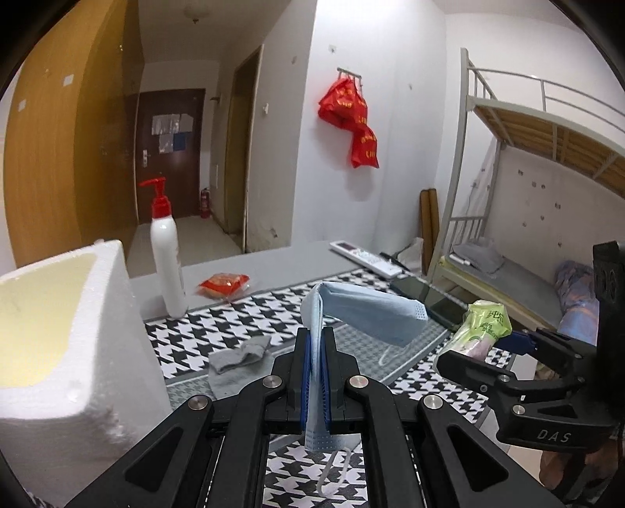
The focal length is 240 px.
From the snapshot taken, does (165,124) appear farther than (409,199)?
Yes

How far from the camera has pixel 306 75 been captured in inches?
40.66

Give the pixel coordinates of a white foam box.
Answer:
[59,332]

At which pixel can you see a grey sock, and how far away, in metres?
(238, 360), 0.240 metres

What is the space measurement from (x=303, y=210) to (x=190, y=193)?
2702 mm

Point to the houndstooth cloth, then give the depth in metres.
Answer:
(234,324), 0.324 metres

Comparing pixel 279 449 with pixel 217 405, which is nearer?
pixel 217 405

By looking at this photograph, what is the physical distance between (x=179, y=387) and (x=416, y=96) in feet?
7.567

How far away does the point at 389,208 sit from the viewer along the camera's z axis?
1875 millimetres

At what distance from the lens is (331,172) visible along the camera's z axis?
142.3 centimetres

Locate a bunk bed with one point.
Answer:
(531, 281)

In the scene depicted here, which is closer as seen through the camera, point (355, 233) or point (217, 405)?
point (217, 405)

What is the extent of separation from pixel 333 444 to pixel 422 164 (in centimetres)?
232.3

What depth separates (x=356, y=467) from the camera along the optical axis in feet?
0.527

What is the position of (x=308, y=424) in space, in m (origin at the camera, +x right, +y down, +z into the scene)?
(-0.003, 0.071, 0.095)

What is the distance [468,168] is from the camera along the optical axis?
5.845 ft

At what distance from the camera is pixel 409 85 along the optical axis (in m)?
1.415

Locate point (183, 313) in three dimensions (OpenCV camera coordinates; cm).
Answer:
(-19.6, 6.2, 31.9)

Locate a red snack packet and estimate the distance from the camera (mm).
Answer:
[225,283], 373 mm

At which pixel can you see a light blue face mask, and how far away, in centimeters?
[367, 313], 14.2 centimeters

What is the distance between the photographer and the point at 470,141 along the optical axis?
1.668 meters

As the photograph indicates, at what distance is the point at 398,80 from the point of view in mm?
1337

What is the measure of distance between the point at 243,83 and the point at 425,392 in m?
2.935
